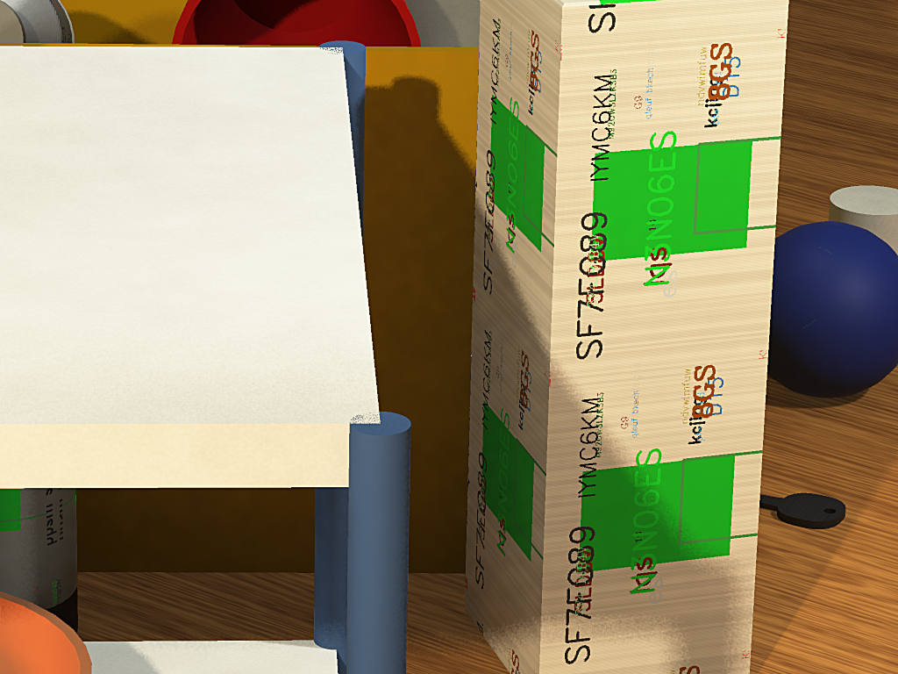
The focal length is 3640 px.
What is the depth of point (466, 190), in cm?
109.1
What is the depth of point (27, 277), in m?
0.825
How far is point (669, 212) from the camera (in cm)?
100.5
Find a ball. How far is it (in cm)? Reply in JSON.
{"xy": [832, 310], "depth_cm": 124.1}
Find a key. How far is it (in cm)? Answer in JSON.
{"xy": [806, 510], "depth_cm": 118.1}
